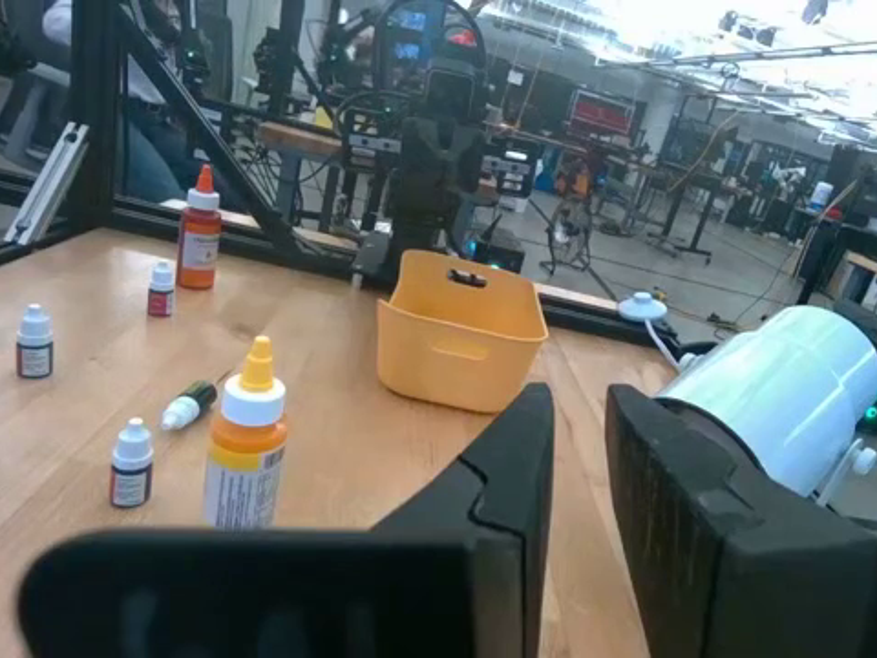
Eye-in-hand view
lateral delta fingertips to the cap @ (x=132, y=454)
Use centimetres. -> Left: 20.1 centimetres
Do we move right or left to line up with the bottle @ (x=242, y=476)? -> Left
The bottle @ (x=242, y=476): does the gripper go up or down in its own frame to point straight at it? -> Down
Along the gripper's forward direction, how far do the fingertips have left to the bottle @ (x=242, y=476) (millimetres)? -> 133 millimetres
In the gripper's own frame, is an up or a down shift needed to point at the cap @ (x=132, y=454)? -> Down
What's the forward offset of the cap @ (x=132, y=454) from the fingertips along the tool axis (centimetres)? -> 15.5 centimetres
